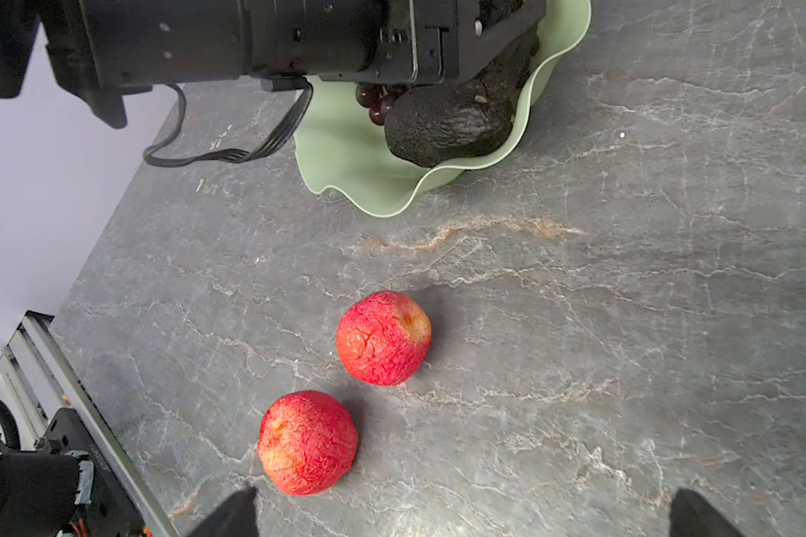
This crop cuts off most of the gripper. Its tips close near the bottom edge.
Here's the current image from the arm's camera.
- lateral move to align with the pale green fruit bowl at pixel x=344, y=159: 8.0 cm to the left
- fingertip approach offset of the pale green fruit bowl: 26.7 cm
